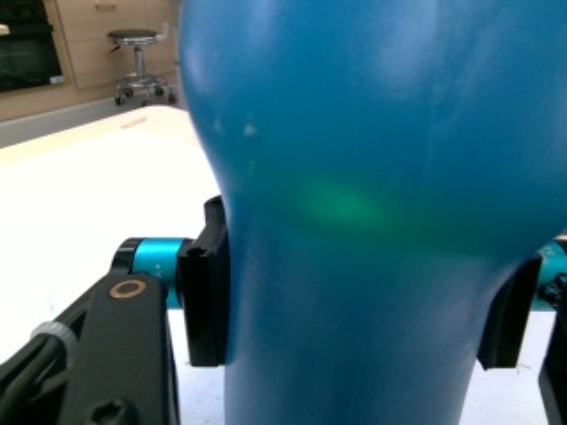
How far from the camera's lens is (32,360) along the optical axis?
65mm

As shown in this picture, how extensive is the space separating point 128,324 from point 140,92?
3.040 meters

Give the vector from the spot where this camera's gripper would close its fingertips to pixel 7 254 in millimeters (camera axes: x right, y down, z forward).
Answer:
(-182, 18, 128)

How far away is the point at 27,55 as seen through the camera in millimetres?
2314

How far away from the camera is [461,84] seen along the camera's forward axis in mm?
40

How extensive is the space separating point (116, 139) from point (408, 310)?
406mm

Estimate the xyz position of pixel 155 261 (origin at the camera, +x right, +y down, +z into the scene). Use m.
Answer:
(-0.028, 0.011, 0.087)

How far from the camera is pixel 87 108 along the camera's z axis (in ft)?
8.607

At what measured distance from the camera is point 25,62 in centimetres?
232.4

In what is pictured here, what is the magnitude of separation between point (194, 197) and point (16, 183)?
143 mm

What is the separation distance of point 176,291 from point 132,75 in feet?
10.229

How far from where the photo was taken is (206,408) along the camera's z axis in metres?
0.160

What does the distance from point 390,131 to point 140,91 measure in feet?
9.985

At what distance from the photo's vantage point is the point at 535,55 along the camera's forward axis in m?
0.040

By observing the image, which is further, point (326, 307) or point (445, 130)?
point (326, 307)

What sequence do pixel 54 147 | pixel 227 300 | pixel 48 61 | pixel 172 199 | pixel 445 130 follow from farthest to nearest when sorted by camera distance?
pixel 48 61 → pixel 54 147 → pixel 172 199 → pixel 227 300 → pixel 445 130

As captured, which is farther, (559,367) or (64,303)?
(64,303)

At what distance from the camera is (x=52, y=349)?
67mm

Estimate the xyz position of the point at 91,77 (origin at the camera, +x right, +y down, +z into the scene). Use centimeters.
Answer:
(-128.0, -90.6, 263.9)

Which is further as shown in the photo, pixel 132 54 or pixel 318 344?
pixel 132 54

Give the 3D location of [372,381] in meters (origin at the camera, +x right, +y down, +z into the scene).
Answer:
(0.016, 0.030, 0.068)

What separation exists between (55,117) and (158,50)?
922 mm

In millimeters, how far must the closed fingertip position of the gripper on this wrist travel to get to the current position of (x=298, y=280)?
53

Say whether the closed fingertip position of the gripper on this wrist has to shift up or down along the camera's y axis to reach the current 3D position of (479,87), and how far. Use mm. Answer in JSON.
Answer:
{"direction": "up", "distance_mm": 21}

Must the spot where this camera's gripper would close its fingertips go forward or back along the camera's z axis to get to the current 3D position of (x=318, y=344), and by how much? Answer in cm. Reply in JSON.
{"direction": "back", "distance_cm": 4.6}

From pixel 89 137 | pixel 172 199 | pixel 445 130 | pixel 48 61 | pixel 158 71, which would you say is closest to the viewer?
pixel 445 130

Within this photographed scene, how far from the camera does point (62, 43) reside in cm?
243.0
